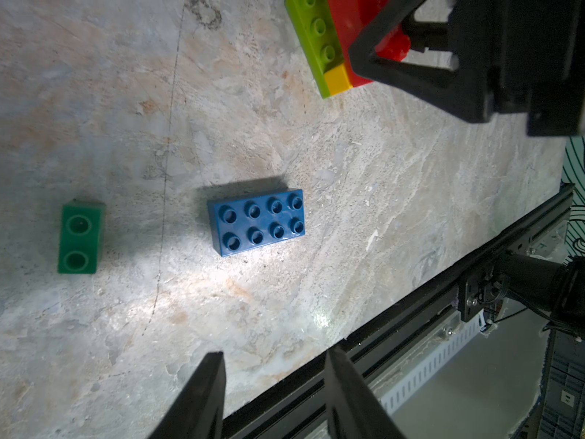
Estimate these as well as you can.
Q: Find how much the dark green brick at [81, 215] is above or below the end effector axis, per the wrist camera. No need to be exact.
A: Shift 4 centimetres up to line up.
Q: Find how much the blue brick at [259, 220] is above or below the end effector axis, per the wrist camera. No need to be exact.
A: Shift 2 centimetres up to line up.
Q: Find how much the lime green brick at [310, 15] is above or below the end effector axis, per the wrist camera. No need to be exact.
A: Shift 13 centimetres up to line up.
Q: Left/right offset of the blue brick at [259, 220] with respect to the end effector? No need to be exact.
A: That's 1 centimetre to the left.
Q: how far left or right do the fingers have to go to be in line with the dark green brick at [81, 215]
No need to be exact.
A: 9 centimetres to the left, more or less.
